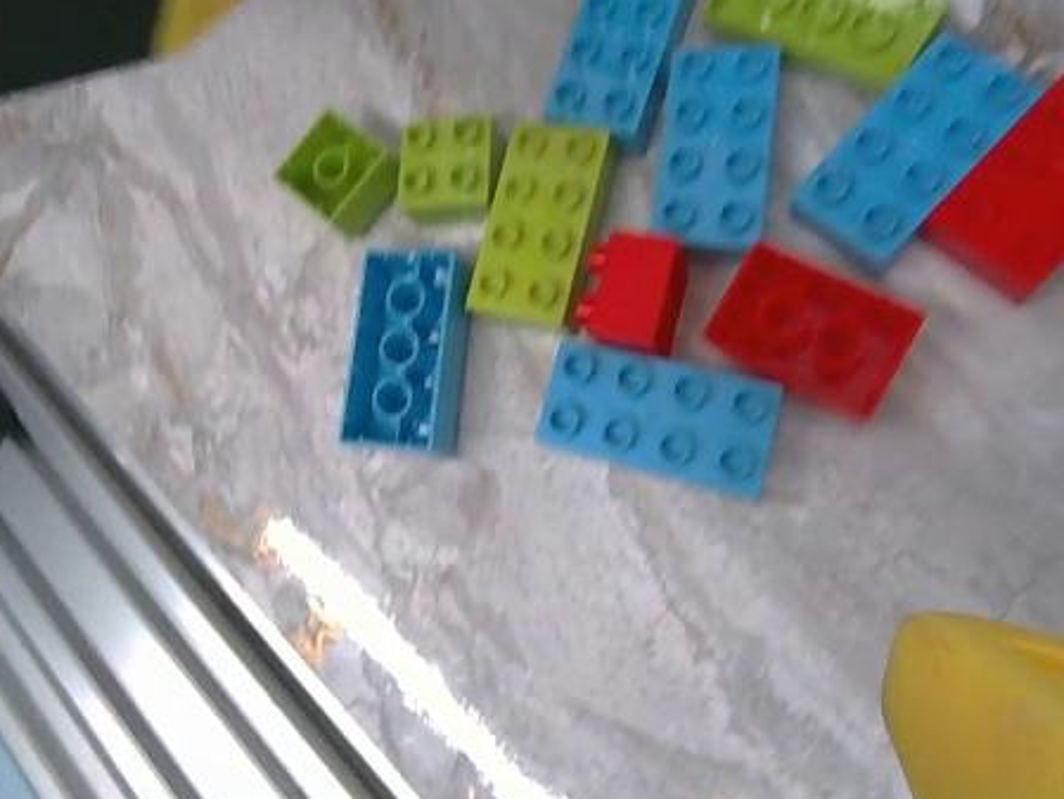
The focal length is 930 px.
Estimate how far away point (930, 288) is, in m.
0.260
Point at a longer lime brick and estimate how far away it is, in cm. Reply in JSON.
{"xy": [849, 20], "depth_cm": 27.7}
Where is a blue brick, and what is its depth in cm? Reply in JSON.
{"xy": [958, 98], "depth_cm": 25.3}
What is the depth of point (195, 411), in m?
0.338
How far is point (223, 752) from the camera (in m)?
0.302
